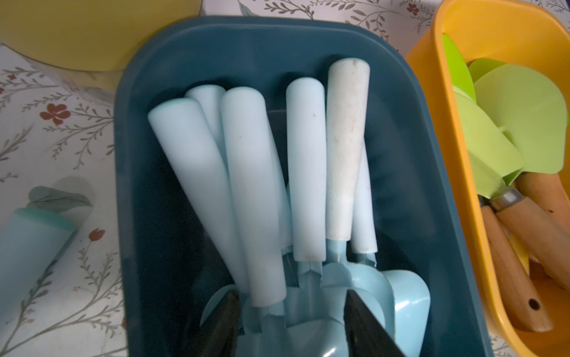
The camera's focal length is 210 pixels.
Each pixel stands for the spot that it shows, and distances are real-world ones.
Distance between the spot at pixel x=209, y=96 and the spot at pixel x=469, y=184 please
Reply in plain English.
Just about 161mm.
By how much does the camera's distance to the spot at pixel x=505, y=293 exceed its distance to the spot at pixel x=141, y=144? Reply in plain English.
Approximately 49mm.
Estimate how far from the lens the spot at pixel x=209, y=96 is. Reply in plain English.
The depth is 121mm.
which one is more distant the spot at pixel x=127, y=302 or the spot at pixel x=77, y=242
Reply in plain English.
Looks like the spot at pixel x=77, y=242.
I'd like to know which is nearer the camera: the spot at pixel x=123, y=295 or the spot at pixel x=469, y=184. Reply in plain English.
I'd say the spot at pixel x=123, y=295.
